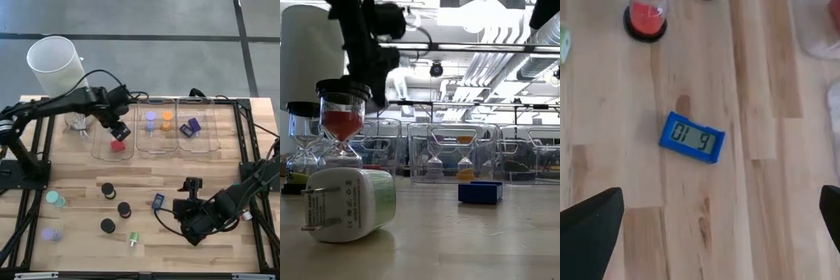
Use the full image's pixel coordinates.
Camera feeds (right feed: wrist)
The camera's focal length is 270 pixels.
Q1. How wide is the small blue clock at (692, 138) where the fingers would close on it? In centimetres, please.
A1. 3.4

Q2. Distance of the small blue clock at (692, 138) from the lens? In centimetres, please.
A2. 27.9

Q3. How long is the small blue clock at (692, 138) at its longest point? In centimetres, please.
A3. 6.4

